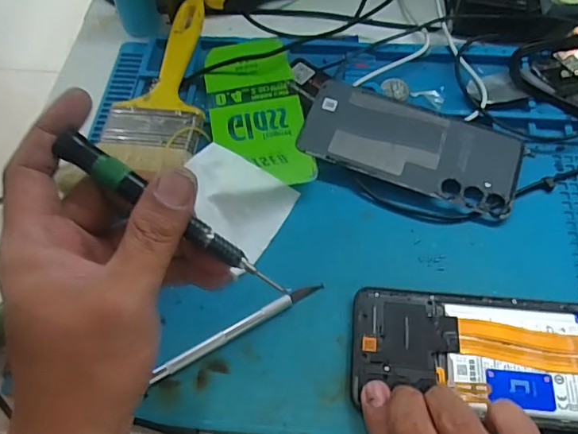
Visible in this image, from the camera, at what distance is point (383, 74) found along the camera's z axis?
419 mm

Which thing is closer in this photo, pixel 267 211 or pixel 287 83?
pixel 267 211

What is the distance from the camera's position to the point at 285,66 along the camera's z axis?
41.6 centimetres

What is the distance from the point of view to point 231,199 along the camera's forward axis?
35.5 cm

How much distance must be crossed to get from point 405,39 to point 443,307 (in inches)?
9.56

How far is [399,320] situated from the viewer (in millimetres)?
314

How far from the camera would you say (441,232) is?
0.353 m

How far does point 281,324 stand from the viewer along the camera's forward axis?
0.323 metres

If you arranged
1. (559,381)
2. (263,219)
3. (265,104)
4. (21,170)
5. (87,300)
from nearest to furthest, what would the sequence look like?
1. (87,300)
2. (21,170)
3. (559,381)
4. (263,219)
5. (265,104)

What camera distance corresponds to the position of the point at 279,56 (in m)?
0.422

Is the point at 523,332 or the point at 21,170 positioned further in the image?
the point at 523,332

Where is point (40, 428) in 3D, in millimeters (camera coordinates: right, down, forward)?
(-107, 91, 215)

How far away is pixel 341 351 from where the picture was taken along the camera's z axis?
0.313 metres

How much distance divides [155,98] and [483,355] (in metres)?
0.298

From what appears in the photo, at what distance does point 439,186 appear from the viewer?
1.173ft

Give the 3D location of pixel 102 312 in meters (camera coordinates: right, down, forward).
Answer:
(-0.078, 0.040, 0.208)

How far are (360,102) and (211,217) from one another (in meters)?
0.148

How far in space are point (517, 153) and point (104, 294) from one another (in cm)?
30.6

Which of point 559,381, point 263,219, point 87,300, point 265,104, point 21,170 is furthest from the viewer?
point 265,104

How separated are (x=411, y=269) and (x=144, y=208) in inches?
7.53

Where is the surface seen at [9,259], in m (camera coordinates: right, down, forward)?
(-0.123, 0.019, 0.220)

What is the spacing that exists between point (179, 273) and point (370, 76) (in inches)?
9.69

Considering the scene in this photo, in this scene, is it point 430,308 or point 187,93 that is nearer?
point 430,308
